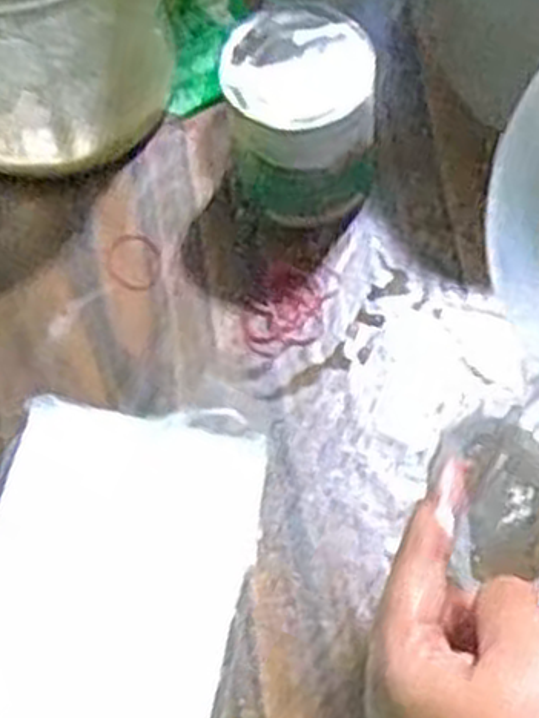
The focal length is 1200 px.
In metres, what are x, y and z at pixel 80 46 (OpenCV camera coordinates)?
(-0.087, -0.145, 0.563)

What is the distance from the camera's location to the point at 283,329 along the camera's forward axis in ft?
2.06

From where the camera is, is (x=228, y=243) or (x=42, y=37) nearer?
(x=42, y=37)

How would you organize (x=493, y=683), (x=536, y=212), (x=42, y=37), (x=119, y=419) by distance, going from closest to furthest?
(x=493, y=683) → (x=536, y=212) → (x=42, y=37) → (x=119, y=419)

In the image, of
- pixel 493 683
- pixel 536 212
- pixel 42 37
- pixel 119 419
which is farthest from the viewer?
pixel 119 419

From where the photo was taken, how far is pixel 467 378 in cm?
61.8

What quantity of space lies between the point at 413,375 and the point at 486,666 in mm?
290

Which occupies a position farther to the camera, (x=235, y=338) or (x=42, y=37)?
(x=235, y=338)

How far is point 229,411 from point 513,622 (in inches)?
10.98

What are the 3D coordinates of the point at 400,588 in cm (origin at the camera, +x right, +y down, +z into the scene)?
(4.1, 7.1, 37.2)

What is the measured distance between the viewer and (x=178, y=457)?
60.2 cm

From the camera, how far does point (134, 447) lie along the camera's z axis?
1.981 feet

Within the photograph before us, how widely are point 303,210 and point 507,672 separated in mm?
358

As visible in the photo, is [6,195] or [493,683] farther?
[6,195]

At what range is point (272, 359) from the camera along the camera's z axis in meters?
0.62

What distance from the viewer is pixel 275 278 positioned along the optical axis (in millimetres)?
641

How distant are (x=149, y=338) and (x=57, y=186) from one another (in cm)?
10.5

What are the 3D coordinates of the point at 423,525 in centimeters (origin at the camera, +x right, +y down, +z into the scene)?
(5.0, 5.4, 38.9)

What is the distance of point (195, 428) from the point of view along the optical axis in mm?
605

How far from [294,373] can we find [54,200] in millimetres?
165

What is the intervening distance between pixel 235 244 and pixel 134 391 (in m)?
0.10

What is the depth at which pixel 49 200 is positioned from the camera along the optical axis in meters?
0.66

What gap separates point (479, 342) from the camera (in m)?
0.62
